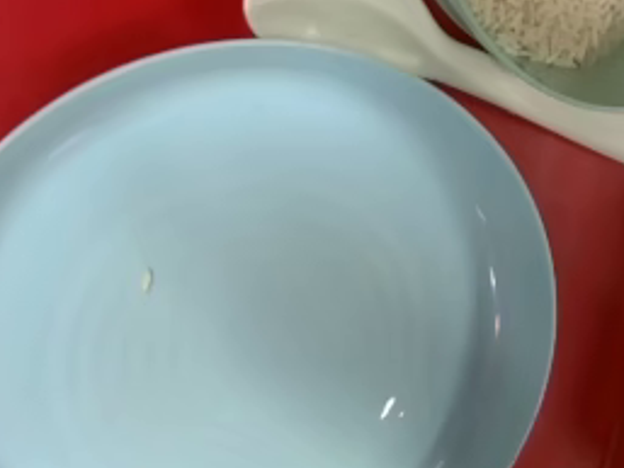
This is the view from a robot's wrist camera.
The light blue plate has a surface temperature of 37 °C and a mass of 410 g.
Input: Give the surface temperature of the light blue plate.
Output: 37 °C
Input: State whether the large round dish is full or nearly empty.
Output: It is nearly empty.
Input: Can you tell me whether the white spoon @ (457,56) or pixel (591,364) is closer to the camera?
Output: The white spoon @ (457,56)
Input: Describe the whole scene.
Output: A large light blue plate sits on a red surface and fills most of the view. A white spoon lies beyond its upper edge, next to a partly visible container of what looks like uncooked rice. A tiny pale speck is on the left part of the plate.
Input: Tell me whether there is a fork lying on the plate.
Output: No, there is no fork on the plate.
